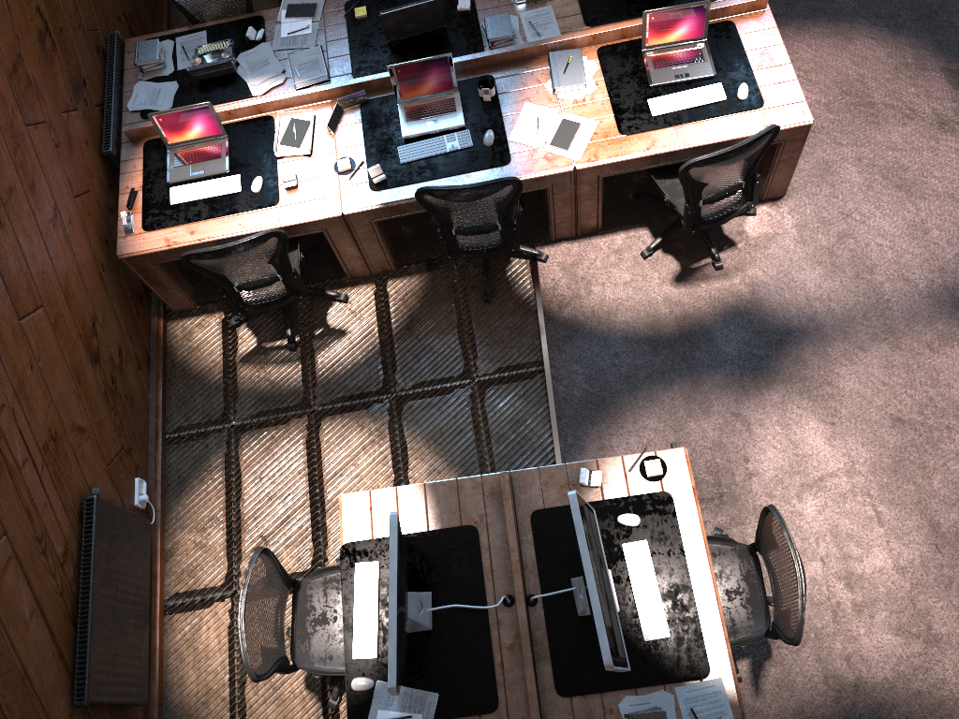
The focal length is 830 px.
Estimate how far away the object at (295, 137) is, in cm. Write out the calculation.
Opposite edges: (295, 112), (295, 156)
Physical size ≈ 26.7 cm
Apparent size = 156 - 112 = 44 px
Depth = focal length * physical size / apparent size = 830 * 26.7 / 44 = 503.7 cm
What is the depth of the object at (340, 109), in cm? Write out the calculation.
Opposite edges: (365, 91), (327, 131)
Physical size ≈ 33.5 cm
Apparent size = sqrt((365 - 327)^2 + (131 - 91)^2) = 55 px
Depth = focal length * physical size / apparent size = 830 * 33.5 / 55 = 505.5 cm
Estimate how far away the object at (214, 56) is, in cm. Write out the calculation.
Opposite edges: (187, 69), (235, 56)
Physical size ≈ 32.0 cm
Apparent size = sqrt((235 - 187)^2 + (69 - 56)^2) = 50 px
Depth = focal length * physical size / apparent size = 830 * 32.0 / 50 = 531.2 cm
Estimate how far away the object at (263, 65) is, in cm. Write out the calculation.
Opposite edges: (239, 73), (275, 56)
Physical size ≈ 25.7 cm
Apparent size = sqrt((275 - 239)^2 + (73 - 56)^2) = 40 px
Depth = focal length * physical size / apparent size = 830 * 25.7 / 40 = 533.3 cm
